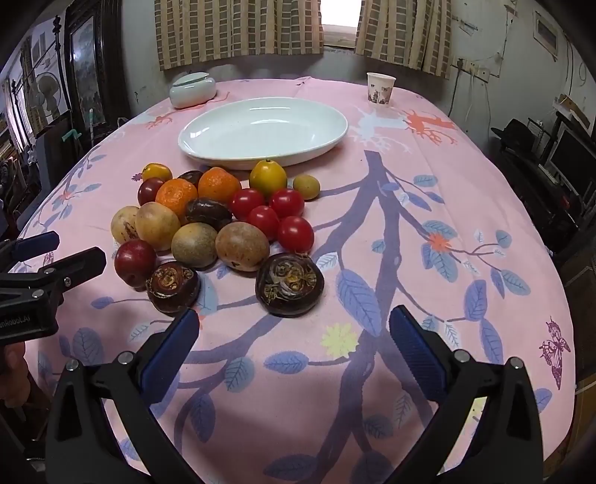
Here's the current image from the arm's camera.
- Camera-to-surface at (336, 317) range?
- 152 millimetres.
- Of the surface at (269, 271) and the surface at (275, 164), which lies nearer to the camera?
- The surface at (269, 271).
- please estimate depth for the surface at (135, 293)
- 159 millimetres.
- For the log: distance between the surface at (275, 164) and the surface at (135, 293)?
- 177 millimetres.
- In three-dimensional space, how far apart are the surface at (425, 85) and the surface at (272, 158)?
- 1183 millimetres.
